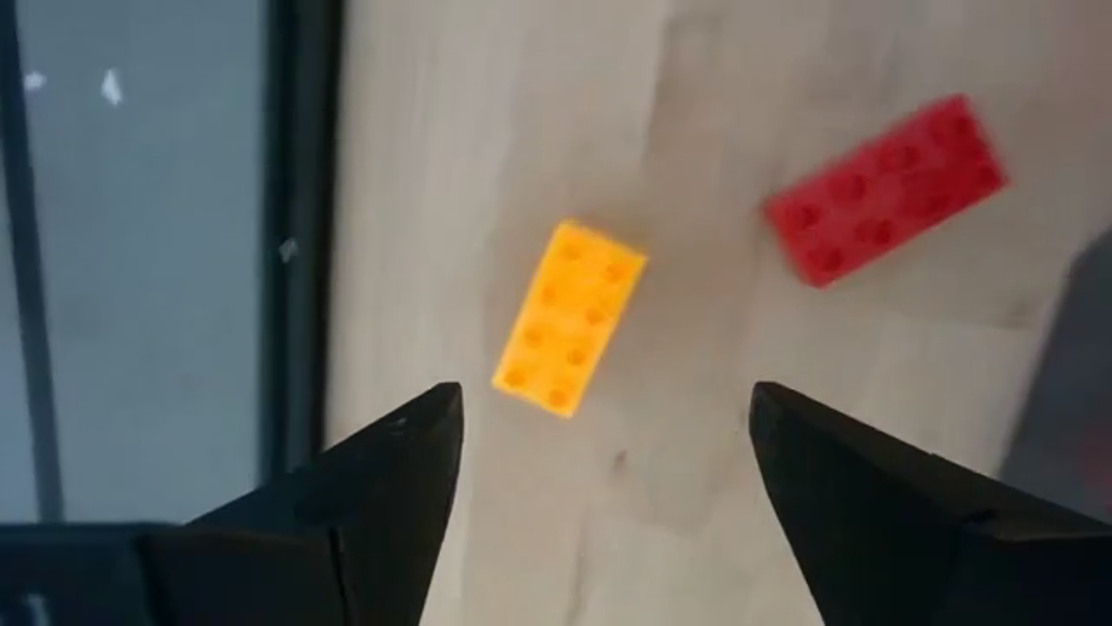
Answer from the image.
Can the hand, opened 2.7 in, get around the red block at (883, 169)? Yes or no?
Yes.
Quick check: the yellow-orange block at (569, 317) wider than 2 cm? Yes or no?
Yes.
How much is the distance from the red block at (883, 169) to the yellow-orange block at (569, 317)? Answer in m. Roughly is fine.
0.11 m.
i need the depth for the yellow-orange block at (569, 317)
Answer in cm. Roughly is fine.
19 cm.
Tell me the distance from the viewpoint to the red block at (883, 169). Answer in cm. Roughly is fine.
17 cm.
